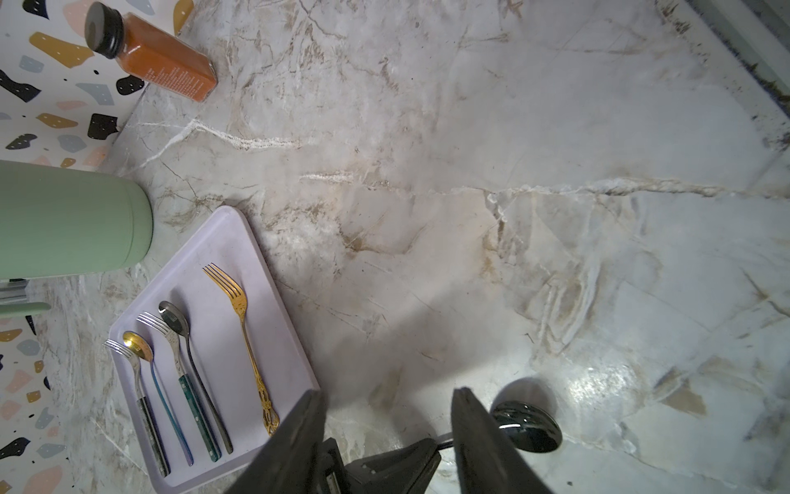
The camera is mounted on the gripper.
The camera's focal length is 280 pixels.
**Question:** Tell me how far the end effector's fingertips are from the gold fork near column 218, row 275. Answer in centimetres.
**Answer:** 34.6 cm

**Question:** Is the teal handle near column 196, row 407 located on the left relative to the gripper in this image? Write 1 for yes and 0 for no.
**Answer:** 1

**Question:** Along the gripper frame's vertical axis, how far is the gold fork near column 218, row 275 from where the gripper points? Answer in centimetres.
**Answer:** 10.5 cm down

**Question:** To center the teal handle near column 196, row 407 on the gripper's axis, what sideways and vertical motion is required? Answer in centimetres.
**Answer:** 26.5 cm left; 26.4 cm down

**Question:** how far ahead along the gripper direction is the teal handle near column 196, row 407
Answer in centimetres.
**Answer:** 18.0 cm

